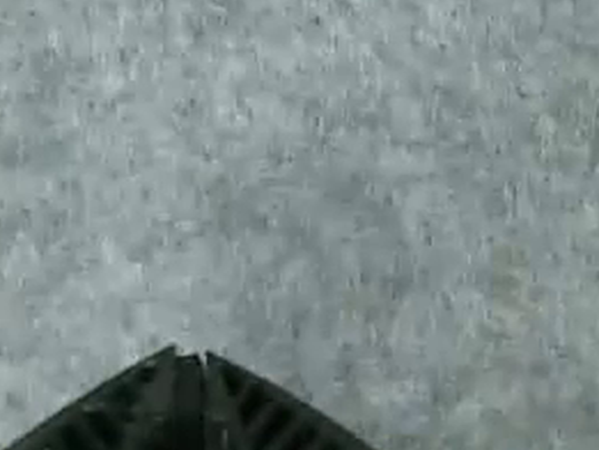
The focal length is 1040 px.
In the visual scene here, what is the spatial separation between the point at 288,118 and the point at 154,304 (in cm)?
3.8

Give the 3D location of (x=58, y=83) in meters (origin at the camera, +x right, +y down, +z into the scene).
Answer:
(-0.039, -0.023, 0.166)

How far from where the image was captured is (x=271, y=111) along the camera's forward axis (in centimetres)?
17.2

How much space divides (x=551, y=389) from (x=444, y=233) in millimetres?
32

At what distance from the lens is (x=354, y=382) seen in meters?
0.169

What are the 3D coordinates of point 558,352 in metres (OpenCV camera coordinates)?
(0.043, 0.021, 0.176)

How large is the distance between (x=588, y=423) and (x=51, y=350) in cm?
8.9

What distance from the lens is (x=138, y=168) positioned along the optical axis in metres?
0.167

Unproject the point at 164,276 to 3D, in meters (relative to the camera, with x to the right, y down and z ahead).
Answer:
(-0.022, 0.008, 0.165)

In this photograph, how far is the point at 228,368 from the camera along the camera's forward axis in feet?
0.426

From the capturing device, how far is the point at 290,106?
17.3 cm

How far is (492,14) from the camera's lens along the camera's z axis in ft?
0.597

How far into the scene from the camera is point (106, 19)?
16.9cm

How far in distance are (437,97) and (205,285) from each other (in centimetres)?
5.1

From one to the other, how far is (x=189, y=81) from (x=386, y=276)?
0.046 meters

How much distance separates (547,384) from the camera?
175mm

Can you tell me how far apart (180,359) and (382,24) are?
74mm

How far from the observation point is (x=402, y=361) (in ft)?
0.560
